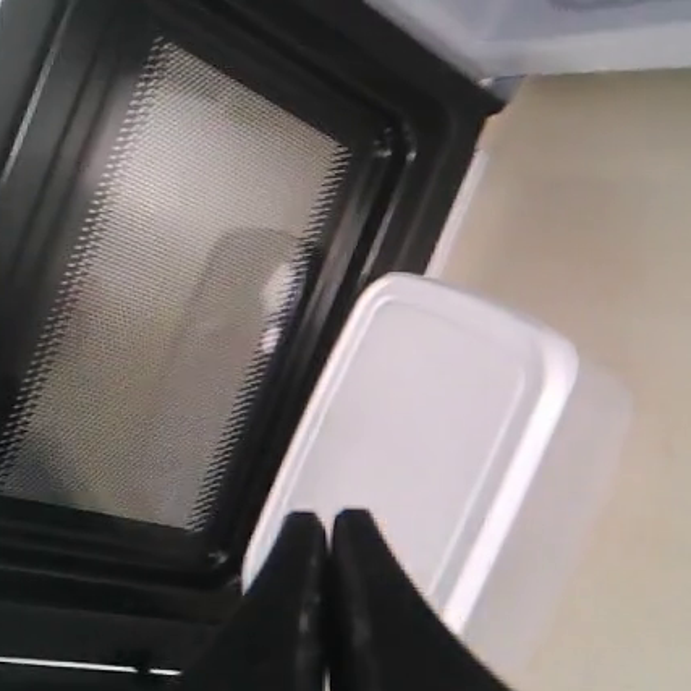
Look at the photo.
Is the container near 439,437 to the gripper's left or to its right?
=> right
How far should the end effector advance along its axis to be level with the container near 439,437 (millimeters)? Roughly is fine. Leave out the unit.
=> 191
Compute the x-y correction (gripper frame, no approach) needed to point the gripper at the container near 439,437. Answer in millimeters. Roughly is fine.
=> 46 right / 73 down
